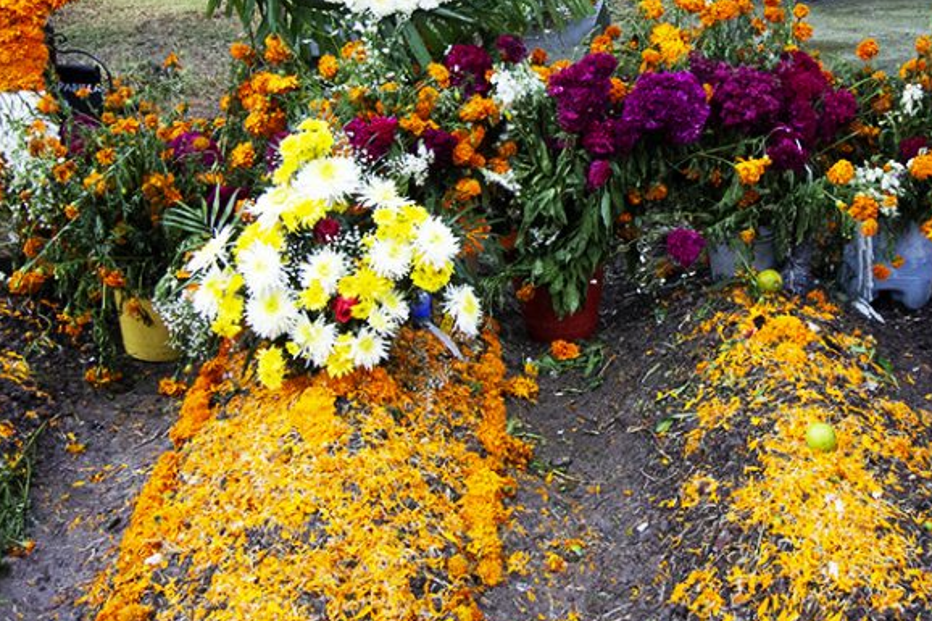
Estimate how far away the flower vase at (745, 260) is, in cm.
436.3
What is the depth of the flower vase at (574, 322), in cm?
444.1
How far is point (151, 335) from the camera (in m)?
4.340
